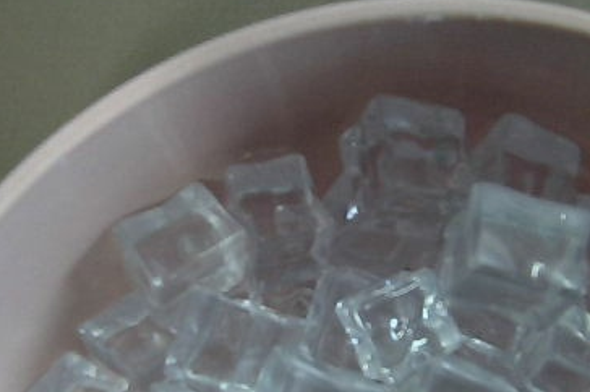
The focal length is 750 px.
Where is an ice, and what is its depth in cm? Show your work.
Position in the image: (180, 243)
Opposite edges: (130, 278), (237, 222)
Size in the image = √((237 - 130)² + (278 - 222)²) = 121 px
True size ≈ 2.7 cm
Distance = focal length × true size / size in the image = 750 × 2.7 / 121 = 16.7 cm
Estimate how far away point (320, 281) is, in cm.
17.6
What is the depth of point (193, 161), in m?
0.160
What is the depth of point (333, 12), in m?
0.118
